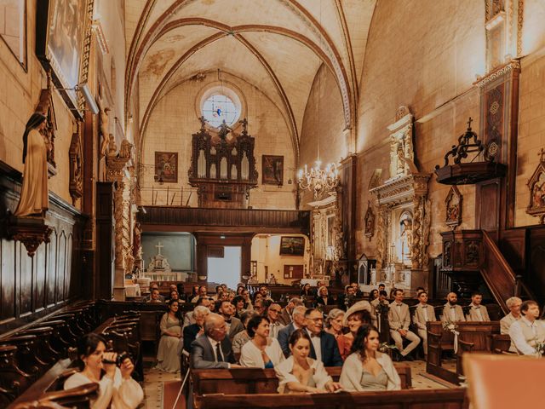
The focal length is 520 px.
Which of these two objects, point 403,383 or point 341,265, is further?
point 341,265

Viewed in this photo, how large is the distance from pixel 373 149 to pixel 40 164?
13292 mm

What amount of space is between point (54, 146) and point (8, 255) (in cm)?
286

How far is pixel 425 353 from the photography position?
32.0 ft

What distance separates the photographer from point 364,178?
1839 cm

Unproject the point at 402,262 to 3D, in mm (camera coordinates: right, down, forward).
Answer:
(3747, 1683, 15000)

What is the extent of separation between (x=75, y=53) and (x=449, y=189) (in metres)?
8.92

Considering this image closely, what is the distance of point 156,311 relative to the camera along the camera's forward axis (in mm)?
10414

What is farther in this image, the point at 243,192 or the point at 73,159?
the point at 243,192

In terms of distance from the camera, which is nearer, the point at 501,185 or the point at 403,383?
the point at 403,383

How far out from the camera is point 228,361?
18.7 feet

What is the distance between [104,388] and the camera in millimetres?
3666

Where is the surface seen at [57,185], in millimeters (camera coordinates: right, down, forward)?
(-3509, -313, 8484)

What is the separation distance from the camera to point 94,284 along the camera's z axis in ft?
35.3

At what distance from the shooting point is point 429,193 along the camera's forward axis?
540 inches

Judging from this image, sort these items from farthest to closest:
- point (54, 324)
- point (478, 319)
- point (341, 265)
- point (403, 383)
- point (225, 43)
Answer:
point (225, 43) → point (341, 265) → point (478, 319) → point (54, 324) → point (403, 383)

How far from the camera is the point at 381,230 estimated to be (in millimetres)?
16219

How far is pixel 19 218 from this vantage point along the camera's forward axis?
559 cm

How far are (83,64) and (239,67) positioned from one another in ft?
66.0

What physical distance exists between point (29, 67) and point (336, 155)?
15981 mm

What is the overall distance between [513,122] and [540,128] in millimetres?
700

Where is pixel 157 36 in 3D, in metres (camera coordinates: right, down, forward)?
(-4.44, -6.47, 20.00)

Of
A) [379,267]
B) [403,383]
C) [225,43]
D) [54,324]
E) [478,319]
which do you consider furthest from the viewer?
[225,43]
